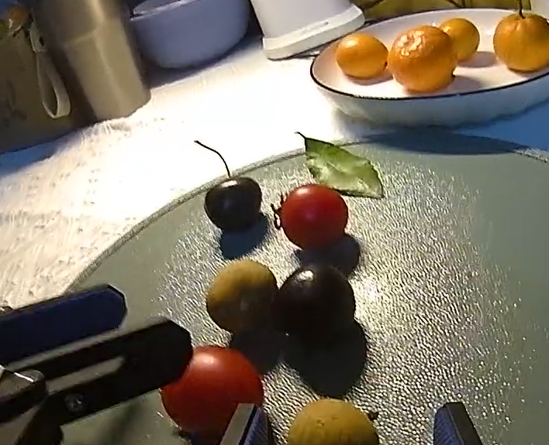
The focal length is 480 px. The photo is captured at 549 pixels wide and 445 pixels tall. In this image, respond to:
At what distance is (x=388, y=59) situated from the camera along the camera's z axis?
287mm

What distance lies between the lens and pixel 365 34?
0.323m

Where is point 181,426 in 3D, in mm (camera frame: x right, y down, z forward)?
(-31, 64, 141)

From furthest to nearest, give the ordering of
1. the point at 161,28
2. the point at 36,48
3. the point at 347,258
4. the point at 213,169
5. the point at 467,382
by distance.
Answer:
the point at 161,28
the point at 36,48
the point at 213,169
the point at 347,258
the point at 467,382

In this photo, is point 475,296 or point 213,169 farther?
point 213,169

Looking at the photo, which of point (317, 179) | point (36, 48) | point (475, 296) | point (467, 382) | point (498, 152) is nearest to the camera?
point (467, 382)

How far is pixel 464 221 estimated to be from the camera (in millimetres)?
188

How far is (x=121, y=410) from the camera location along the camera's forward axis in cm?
17.1

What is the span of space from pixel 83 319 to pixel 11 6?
1.526 feet

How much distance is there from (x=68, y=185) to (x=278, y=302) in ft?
0.913

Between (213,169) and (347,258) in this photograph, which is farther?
(213,169)

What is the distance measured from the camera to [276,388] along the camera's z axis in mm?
155

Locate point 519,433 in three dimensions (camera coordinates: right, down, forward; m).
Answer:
(0.068, 0.058, 0.112)

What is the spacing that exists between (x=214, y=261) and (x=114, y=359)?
11.0 cm

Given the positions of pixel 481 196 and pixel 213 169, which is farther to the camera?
pixel 213 169

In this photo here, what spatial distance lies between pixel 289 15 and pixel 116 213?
11.10 inches

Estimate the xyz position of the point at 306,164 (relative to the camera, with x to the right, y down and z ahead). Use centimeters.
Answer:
(1.7, -3.2, 26.6)

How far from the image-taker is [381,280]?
0.178 metres

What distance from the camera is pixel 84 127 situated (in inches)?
18.17

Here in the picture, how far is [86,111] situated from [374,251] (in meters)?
0.369

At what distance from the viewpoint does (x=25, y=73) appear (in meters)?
0.427

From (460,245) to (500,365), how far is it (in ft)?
0.194

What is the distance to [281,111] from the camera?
0.343m
